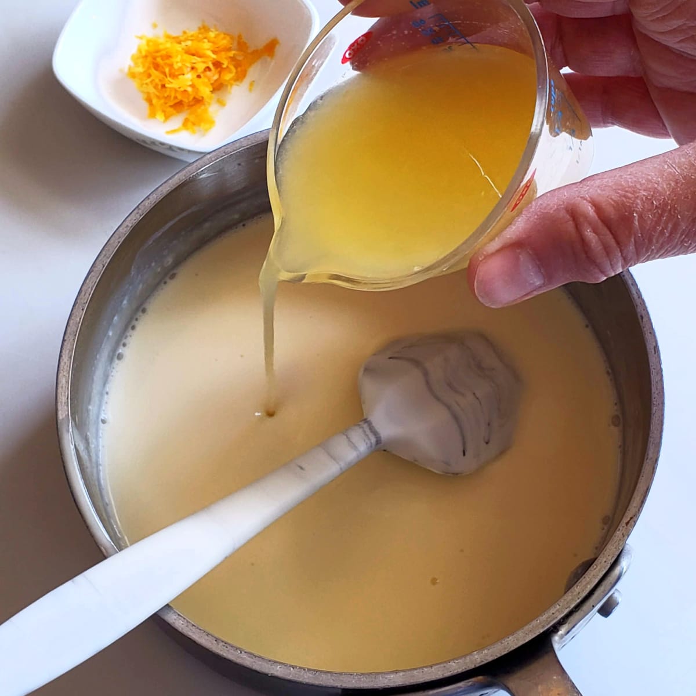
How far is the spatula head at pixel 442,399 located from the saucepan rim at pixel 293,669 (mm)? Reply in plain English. The Euclidean distance from the spatula head at pixel 442,399 to the saucepan rim at pixel 293,669 measures 102 millimetres.
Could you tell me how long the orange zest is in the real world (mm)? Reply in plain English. The actual length of the orange zest is close to 50 millimetres.
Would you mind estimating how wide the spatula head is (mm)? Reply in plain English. The spatula head is roughly 49 millimetres across.
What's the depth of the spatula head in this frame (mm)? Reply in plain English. Measured from the camera, the spatula head is 352 millimetres away.
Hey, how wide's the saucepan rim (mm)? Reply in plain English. The estimated width of the saucepan rim is 146 millimetres.
